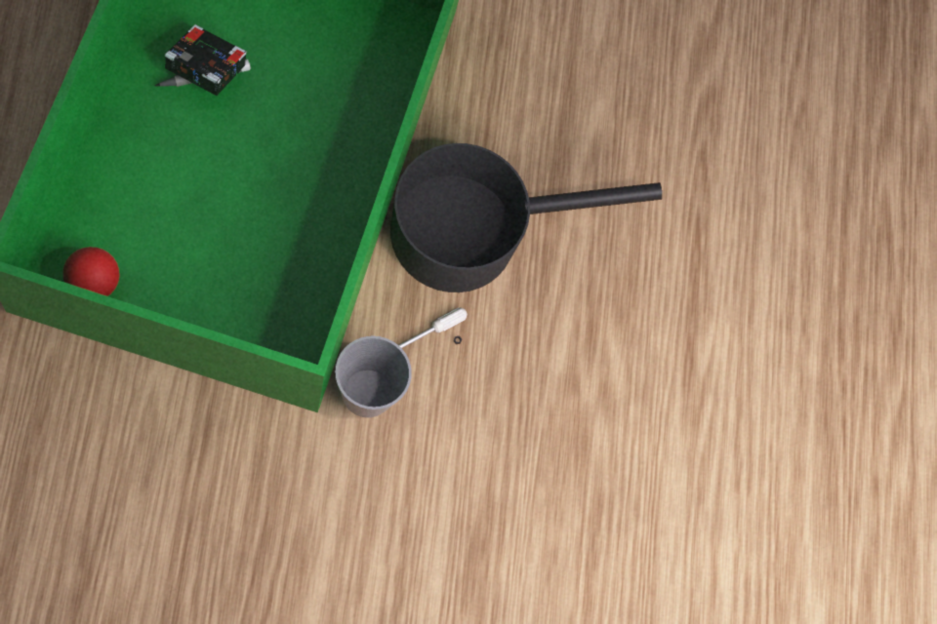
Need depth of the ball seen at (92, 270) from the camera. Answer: It's roughly 5.6 ft from the lens.
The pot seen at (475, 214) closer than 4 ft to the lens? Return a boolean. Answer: false
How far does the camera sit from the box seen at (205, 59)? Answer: Its depth is about 6.0 ft.
